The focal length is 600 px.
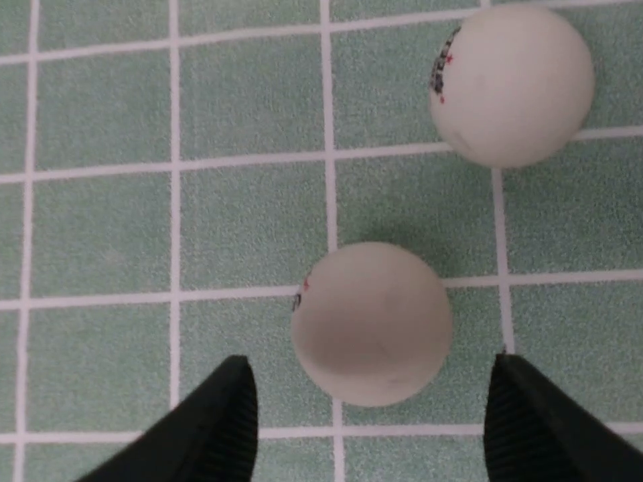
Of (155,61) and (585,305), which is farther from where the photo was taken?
(155,61)

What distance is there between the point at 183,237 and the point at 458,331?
8.5cm

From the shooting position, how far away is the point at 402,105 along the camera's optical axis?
0.579 ft

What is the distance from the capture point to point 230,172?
183 millimetres

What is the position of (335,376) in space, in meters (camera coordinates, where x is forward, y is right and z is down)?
(0.141, 0.003, 0.032)

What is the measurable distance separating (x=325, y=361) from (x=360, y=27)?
0.336 ft

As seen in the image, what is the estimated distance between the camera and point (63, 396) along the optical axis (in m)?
0.182

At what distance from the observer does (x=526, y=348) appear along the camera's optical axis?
16.0 centimetres

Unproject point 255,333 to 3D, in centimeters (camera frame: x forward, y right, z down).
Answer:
(17.4, -1.9, 2.7)

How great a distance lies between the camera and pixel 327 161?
0.178 meters

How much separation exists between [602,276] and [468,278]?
1.40 inches

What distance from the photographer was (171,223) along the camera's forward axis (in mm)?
184

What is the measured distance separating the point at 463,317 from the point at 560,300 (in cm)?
2.6

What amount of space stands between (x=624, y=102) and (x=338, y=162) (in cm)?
8.2

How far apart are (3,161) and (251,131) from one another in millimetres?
80

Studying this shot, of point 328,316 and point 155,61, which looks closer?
point 328,316

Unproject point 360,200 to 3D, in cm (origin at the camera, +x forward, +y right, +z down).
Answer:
(17.5, 1.1, -1.2)

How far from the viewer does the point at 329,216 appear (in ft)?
0.576

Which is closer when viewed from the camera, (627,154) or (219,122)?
(627,154)

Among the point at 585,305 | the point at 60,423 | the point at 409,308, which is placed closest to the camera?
the point at 409,308

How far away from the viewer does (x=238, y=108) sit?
186mm

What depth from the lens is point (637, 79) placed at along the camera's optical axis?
0.166 meters

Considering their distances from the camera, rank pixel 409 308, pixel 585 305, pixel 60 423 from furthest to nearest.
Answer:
pixel 60 423
pixel 585 305
pixel 409 308
